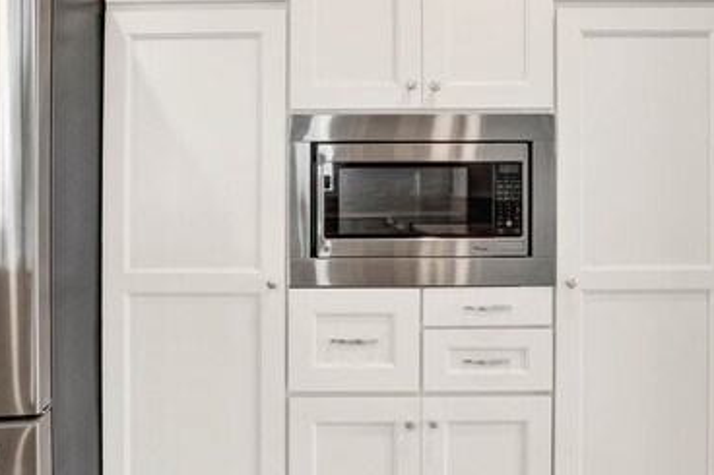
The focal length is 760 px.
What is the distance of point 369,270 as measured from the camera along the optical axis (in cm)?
224

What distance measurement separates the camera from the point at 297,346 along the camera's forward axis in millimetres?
2221

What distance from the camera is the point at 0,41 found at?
1695mm

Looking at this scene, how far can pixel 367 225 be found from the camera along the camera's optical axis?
2262mm

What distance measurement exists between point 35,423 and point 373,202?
1.09 m

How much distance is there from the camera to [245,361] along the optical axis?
2.22m

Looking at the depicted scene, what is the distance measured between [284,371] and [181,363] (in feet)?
0.99

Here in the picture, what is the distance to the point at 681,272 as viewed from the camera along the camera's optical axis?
7.50 ft

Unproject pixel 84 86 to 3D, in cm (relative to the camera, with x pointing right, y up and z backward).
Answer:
(-75, 42, -204)

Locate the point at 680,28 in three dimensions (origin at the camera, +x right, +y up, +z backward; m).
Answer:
(0.93, 0.61, -2.27)

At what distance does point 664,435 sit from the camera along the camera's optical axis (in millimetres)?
2309

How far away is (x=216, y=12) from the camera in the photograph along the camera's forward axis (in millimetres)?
2182

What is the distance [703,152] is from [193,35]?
59.9 inches

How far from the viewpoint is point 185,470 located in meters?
2.21

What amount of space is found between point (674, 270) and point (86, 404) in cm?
172

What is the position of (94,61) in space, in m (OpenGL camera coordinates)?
(-0.75, 0.50, -2.12)

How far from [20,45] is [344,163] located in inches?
37.1

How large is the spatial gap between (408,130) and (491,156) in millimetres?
255
